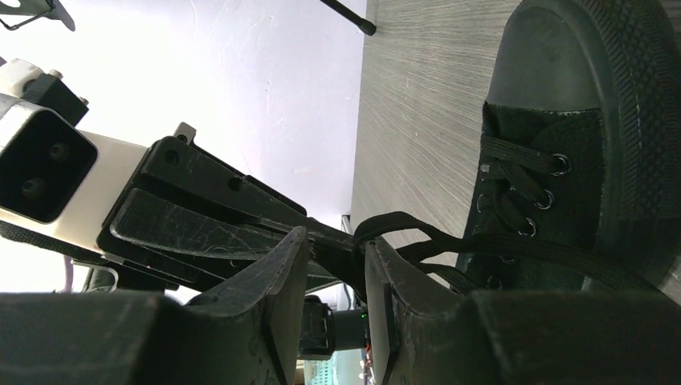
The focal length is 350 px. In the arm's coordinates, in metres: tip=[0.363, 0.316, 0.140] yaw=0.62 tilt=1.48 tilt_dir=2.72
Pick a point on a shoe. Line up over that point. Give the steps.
Shoe: at (577, 182)
Where the gripper would land: (489, 234)
Gap right in the picture ≈ 0.037 m
Gap up in the picture ≈ 0.019 m
Picture right, in the arm's axes = (cos(yaw), sin(yaw)) = (cos(0.62), sin(0.62)) = (0.814, 0.581)
Picture up, in the arm's axes = (-sin(yaw), cos(yaw)) = (-0.581, 0.814)
Move = gap right × picture right + gap up × picture up = 0.037 × (0.814, 0.581) + 0.019 × (-0.581, 0.814) = (0.019, 0.037) m
New position = tip + move = (0.363, 0.316) + (0.019, 0.037) = (0.382, 0.353) m
Length of the move = √(0.019² + 0.037²) = 0.042 m
Lined up to begin with (within 0.02 m)? 0.042 ≥ 0.02, so no
